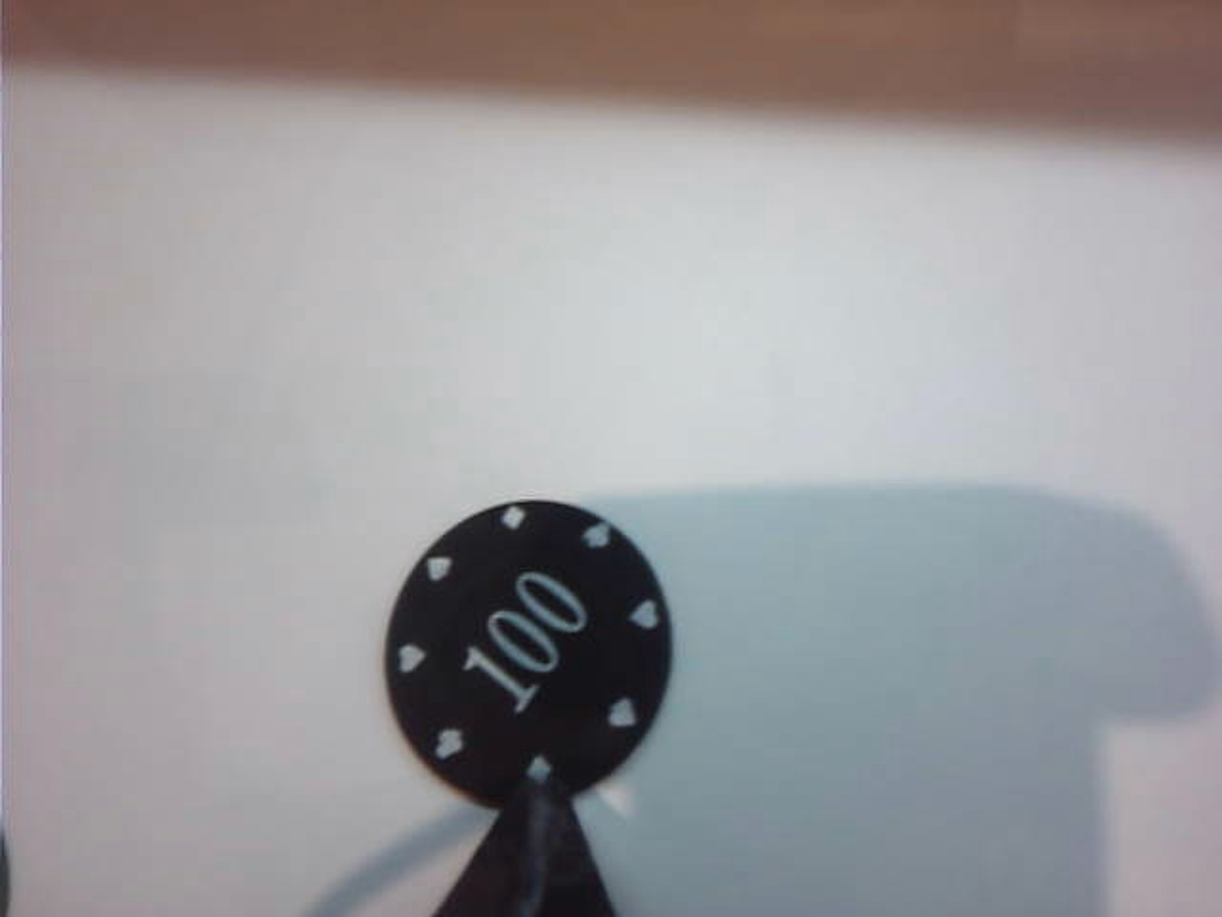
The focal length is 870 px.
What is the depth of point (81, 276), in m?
0.155
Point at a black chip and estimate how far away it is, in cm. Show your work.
Location: (527, 640)
Edge pixels: (386, 674), (668, 626)
Size in the image = √((668 − 386)² + (674 − 626)²) = 286 px
Physical size ≈ 3.8 cm
Depth = focal length × physical size ÷ size in the image = 870 × 3.8 ÷ 286 = 11.6 cm
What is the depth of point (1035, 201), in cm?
11.7
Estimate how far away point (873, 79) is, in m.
0.129
